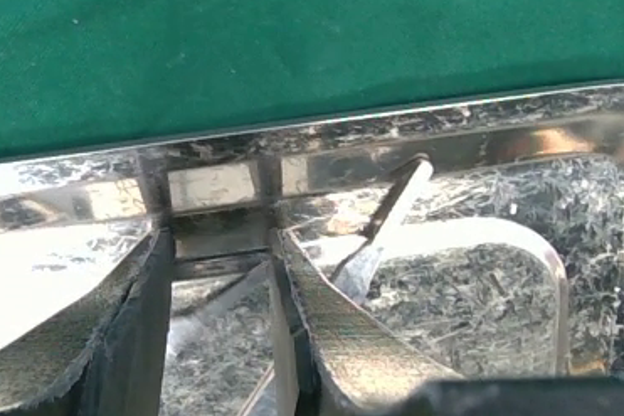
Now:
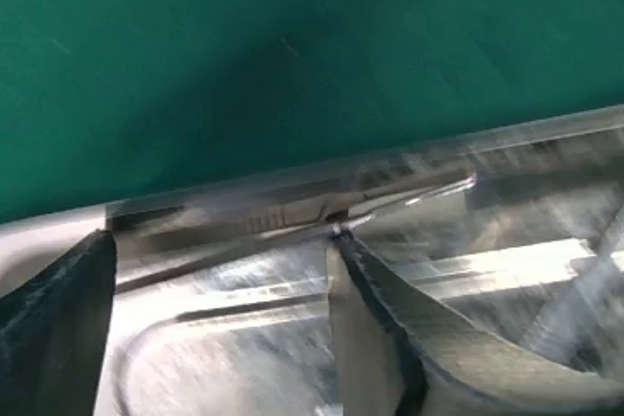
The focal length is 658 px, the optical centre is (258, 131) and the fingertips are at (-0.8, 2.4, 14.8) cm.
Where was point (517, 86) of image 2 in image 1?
[301, 78]
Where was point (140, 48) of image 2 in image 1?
out of view
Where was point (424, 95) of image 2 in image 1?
[214, 80]
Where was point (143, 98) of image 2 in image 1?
out of view
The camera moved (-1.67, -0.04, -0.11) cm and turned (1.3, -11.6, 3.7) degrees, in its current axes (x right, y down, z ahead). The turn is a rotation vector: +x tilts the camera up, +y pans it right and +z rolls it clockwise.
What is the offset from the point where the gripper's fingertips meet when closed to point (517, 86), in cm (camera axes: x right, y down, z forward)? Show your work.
Match in image 1: (301, 78)
Lens distortion: small
Corrected for the turn = (301, 78) rotated by (-1.3, 11.6, -3.7) degrees = (435, 84)
Parallax in x = 435 - 517 = -82 px
Pixels from centre = 435 - 258 = 177 px
Depth = (focal length * move right - pixels from centre * move ahead) / parallax = (658 * (-1.67) - 177 * (-0.11)) / (-82) = (-1098.86 - (-19.47)) / (-82) = -1079.39 / (-82) = 13.2 cm
Right of the camera = (x - centre x) * depth / focal length = (517 - 258) * 13.2 / 658 = 5.2 cm
Down from the camera = (y - centre y) * depth / focal length = (86 - 131) * 13.2 / 658 = -0.9 cm
Offset = (right, down, depth) - fingertips = (5.2, -0.9, 13.2) - (-0.8, 2.4, 14.8) = (6.0, -3.3, -1.6) cm
Between the fingers? no
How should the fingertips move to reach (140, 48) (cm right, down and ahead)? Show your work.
Match in image 1: out of view, so can't triangulate
Estimated depth ~ 13.6 cm
Right of the camera = (x - centre x) * depth / focal length = (140 - 258) * 13.6 / 658 = -2.4 cm
Down from the camera = (y - centre y) * depth / focal length = (48 - 131) * 13.6 / 658 = -1.7 cm
Offset = (right, down, depth) - fingertips = (-2.4, -1.7, 13.6) - (-0.8, 2.4, 14.8) = (-1.6, -4.1, -1.2) cm
Between the fingers? no
